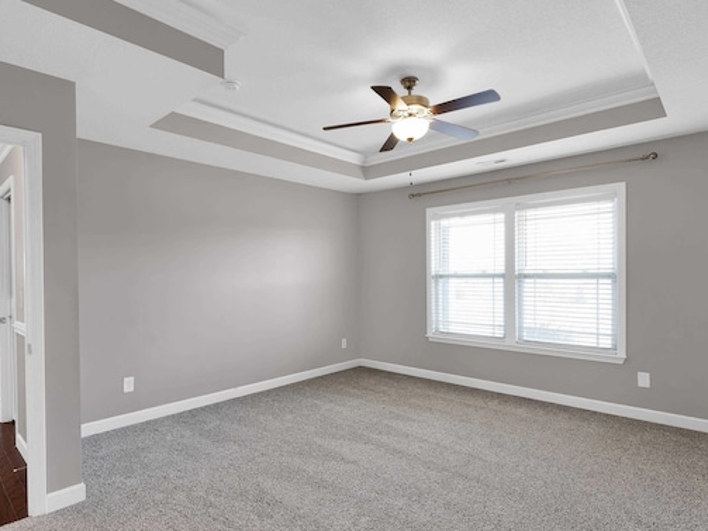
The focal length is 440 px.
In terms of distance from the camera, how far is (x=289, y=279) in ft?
17.1

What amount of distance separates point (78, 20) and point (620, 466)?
400 cm

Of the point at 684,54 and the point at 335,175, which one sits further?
the point at 335,175

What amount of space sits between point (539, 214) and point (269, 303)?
9.86ft

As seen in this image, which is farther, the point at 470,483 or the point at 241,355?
the point at 241,355

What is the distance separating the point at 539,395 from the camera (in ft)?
15.0

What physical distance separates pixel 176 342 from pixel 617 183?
4.29 m

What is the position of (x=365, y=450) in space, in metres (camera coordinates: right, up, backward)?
(0.08, -1.37, -3.27)

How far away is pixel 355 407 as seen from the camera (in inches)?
167

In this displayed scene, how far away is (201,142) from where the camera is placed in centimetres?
368

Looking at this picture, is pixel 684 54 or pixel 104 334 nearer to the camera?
pixel 684 54

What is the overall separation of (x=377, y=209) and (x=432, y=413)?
2.83 metres

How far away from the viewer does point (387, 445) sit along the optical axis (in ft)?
11.0

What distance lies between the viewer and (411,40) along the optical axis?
2.64 metres

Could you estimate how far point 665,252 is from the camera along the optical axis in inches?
155

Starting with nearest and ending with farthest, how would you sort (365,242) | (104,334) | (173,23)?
(173,23) → (104,334) → (365,242)

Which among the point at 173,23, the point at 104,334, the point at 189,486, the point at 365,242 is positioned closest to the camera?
the point at 173,23

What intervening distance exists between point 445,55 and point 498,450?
275 centimetres

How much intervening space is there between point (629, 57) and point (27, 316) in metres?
3.92

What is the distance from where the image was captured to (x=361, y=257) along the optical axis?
6.14 meters

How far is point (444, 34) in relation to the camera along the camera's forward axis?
2.59 metres

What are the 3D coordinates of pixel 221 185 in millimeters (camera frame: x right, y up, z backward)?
(-1362, 819, -4502)

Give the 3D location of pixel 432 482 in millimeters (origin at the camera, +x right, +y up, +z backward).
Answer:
(490, -1365, -2785)
